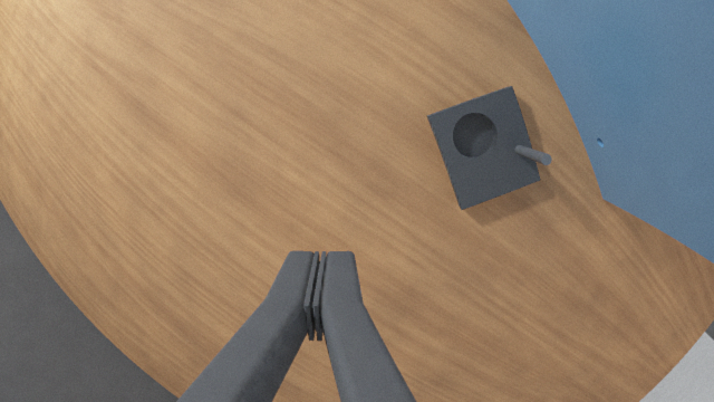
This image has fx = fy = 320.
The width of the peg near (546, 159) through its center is 0.6 centimeters.
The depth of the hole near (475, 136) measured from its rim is 0.9 centimeters.
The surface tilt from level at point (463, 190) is 1°.
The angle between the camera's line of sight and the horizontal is 72°.
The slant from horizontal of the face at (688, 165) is 90°.
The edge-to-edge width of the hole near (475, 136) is 2.8 centimeters.
